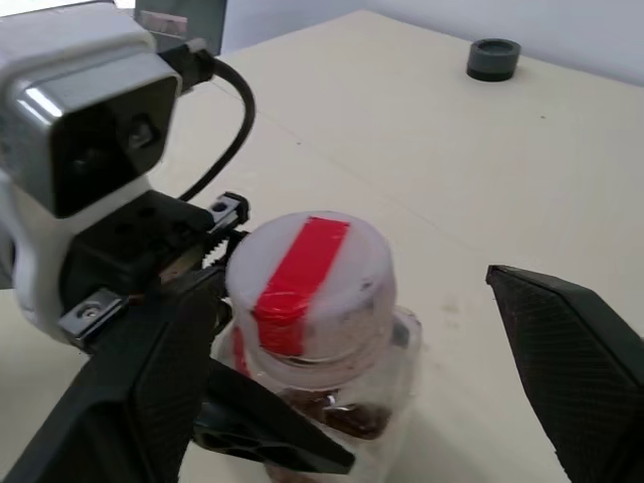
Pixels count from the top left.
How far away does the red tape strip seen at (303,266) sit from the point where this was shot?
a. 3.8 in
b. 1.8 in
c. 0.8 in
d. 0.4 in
a

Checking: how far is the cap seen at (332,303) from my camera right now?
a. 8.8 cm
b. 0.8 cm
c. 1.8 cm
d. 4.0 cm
a

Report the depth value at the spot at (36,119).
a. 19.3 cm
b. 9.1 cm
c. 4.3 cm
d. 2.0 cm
b

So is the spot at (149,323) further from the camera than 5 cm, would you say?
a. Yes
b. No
a

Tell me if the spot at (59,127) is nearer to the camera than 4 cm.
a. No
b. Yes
a

